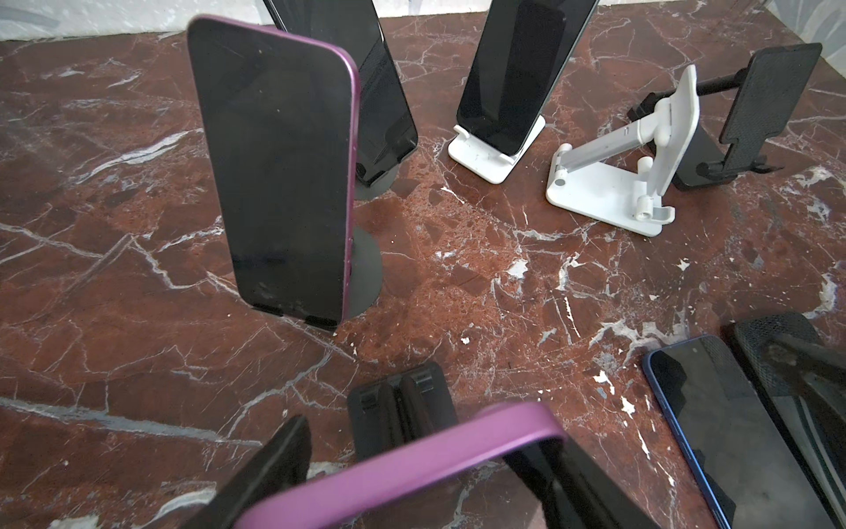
Starting from the current fingertip position, how should the arm move in the gripper frame to reach the dark phone at (533, 30)?
(a) 8.4 cm to the right; 13.3 cm down; 20.8 cm forward
(b) 8.4 cm to the left; 13.3 cm up; 20.8 cm forward
(c) 8.4 cm to the left; 13.3 cm down; 20.8 cm forward
(d) 8.4 cm to the right; 13.3 cm up; 20.8 cm forward
(d) 8.4 cm to the right; 13.3 cm up; 20.8 cm forward
Q: Based on the wrist camera image, which vertical direction must the end effector shift to point directly at the white stand at (603, 191)?
(a) down
(b) up
(b) up
How far left or right should I steer the arm to line up with the white stand at (603, 191)?
(a) 18.0 cm to the right
(b) 18.0 cm to the left
(a) 18.0 cm to the right
